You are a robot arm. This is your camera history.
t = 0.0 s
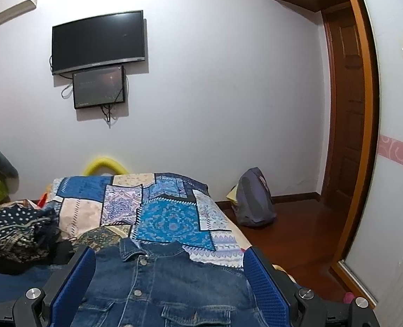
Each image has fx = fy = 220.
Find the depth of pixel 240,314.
approximately 0.35 m
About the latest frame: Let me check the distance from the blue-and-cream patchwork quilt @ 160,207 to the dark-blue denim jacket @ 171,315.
approximately 0.48 m
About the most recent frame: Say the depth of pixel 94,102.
approximately 1.39 m
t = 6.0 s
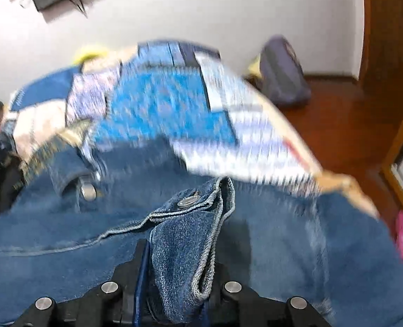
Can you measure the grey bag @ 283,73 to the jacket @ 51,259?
approximately 1.42 m
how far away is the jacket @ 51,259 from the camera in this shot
approximately 0.19 m
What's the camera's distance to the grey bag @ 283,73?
approximately 1.22 m
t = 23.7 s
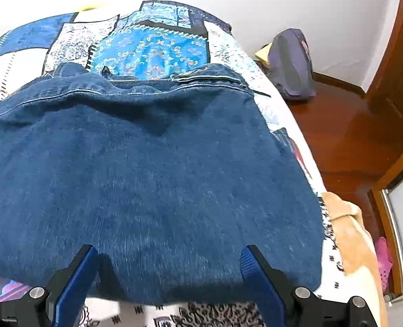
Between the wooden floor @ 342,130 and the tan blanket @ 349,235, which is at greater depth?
the wooden floor
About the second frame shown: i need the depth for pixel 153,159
approximately 0.29 m
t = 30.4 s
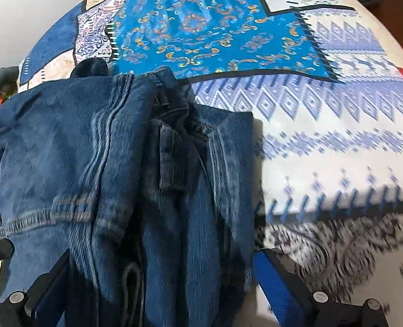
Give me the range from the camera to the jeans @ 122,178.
approximately 0.10 m
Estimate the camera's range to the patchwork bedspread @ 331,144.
approximately 0.12 m
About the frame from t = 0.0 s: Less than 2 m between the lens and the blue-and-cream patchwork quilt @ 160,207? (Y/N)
Y
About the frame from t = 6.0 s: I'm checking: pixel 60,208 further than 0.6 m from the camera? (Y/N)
N
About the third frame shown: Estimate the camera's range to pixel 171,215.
approximately 0.14 m
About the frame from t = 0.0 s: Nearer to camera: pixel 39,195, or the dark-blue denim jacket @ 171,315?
the dark-blue denim jacket @ 171,315
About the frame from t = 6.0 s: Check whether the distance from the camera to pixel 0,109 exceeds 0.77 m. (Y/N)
Y
